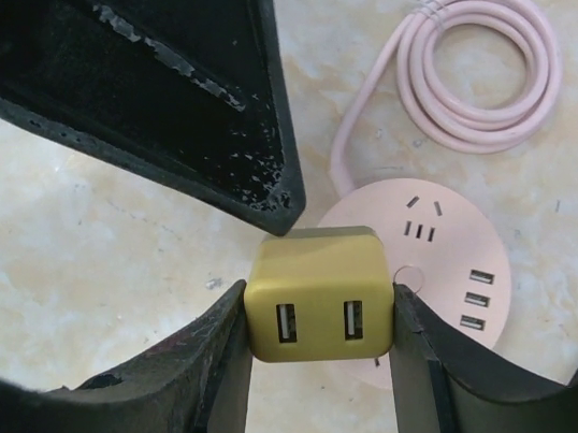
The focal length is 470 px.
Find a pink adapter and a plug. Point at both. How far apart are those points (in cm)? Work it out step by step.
Pink adapter: at (435, 231), depth ≈ 24.0 cm
Plug: at (318, 292), depth ≈ 12.1 cm
Difference across the image ≈ 5.7 cm
Depth difference = 24.0 − 12.1 = 11.9 cm
Total distance = √(difference across the image² + depth difference²) = √(5.7² + 11.9²) = 13.2 cm
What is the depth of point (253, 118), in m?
0.108
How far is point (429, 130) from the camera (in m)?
0.272
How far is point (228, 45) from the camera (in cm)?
9.7
